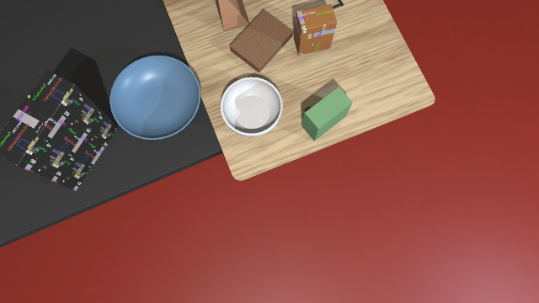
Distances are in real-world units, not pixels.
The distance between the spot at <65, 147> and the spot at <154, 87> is 22.4 cm.
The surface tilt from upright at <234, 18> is 0°.
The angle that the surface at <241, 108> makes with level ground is 0°.
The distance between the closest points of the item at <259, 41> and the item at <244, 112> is 3.0 cm.
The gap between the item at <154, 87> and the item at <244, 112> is 3.9 cm.
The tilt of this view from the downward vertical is 15°.
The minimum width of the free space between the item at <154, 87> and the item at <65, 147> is 0.6 cm.
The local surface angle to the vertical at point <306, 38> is 0°.
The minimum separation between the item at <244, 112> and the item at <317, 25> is 9.6 cm.
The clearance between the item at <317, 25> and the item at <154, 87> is 20.7 cm.
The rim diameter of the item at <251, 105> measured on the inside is 10.8 cm.
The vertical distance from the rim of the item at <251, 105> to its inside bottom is 3.3 cm.
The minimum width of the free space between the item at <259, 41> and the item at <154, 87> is 9.4 cm.
